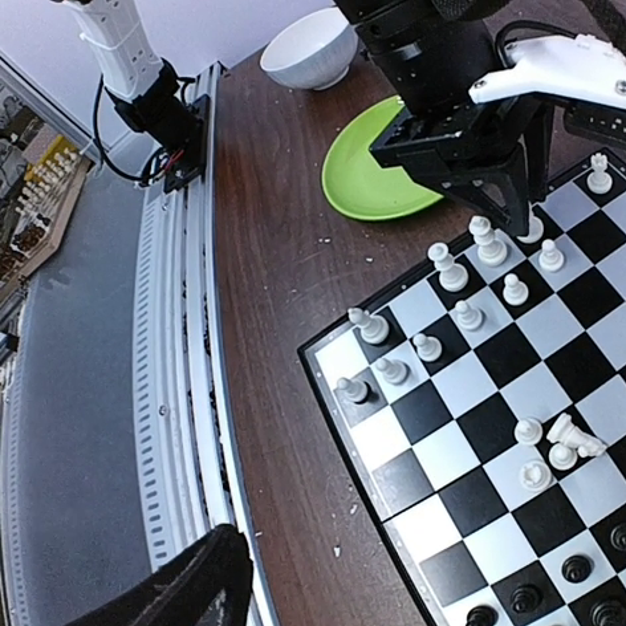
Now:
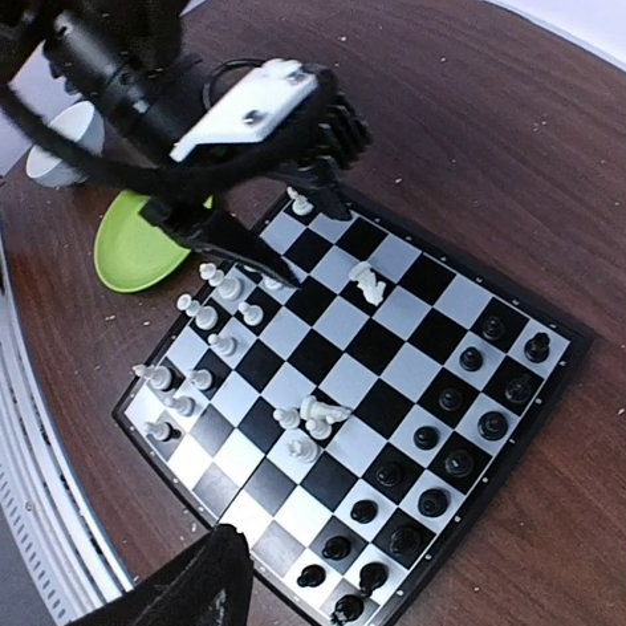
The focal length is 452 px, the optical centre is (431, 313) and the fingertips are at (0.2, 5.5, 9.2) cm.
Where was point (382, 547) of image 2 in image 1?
[578, 613]
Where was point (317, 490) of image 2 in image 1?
[530, 525]
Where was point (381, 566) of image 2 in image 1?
out of view
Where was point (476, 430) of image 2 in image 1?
out of view
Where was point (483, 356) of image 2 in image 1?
out of view
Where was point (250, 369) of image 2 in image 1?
[494, 355]
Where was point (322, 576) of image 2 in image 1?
[493, 622]
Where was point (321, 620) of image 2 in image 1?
out of view
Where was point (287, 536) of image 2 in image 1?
[470, 564]
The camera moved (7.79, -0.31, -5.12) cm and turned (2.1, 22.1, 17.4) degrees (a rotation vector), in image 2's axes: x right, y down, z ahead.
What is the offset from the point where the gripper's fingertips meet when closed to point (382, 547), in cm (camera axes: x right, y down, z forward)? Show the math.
In image 1: (578, 613)
Lens distortion: too large to triangulate
Depth ≈ 26.6 cm
Right of the camera ≈ -3.2 cm
Down from the camera ≈ 15.2 cm
Offset = (right, down, depth) - fingertips = (-3.2, 15.2, 26.6) - (0.2, 5.5, 9.2) = (-3.4, 9.7, 17.4) cm
Between the fingers? no
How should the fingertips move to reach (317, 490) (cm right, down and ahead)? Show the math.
In image 1: (530, 525)
Lens distortion: too large to triangulate
Depth ≈ 28.3 cm
Right of the camera ≈ -7.7 cm
Down from the camera ≈ 12.0 cm
Offset = (right, down, depth) - fingertips = (-7.7, 12.0, 28.3) - (0.2, 5.5, 9.2) = (-7.9, 6.5, 19.1) cm
Between the fingers? no
